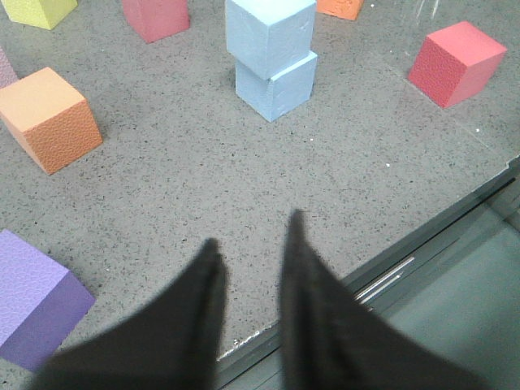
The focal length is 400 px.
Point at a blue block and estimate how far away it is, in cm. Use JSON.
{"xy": [268, 32], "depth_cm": 34.2}
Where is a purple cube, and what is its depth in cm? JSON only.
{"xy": [44, 301], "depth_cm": 25.2}
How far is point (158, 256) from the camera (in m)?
0.33
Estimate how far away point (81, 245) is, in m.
0.34
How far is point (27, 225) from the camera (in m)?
0.34
